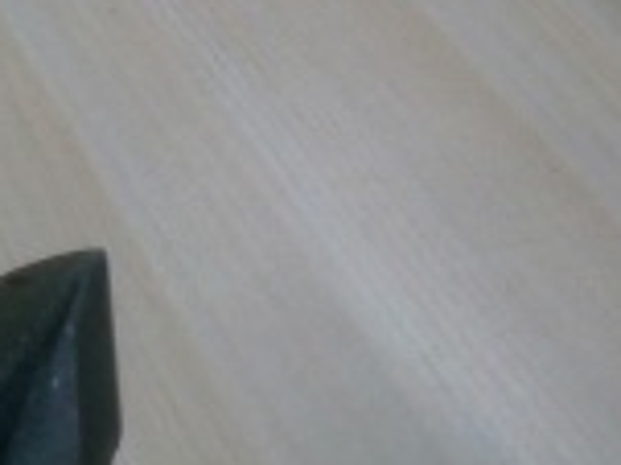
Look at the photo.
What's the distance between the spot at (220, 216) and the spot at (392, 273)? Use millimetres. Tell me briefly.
Taking depth into account, the spot at (220, 216) and the spot at (392, 273) are 36 millimetres apart.

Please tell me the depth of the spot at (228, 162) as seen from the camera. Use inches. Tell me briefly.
Seen from the camera, the spot at (228, 162) lies at a depth of 7.2 inches.

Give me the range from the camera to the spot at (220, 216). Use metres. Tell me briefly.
The distance from the camera to the spot at (220, 216) is 0.176 metres.

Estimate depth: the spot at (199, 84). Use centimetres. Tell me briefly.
The spot at (199, 84) is at a depth of 19.4 centimetres.

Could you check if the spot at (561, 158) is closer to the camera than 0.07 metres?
no

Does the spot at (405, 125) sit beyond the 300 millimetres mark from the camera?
no

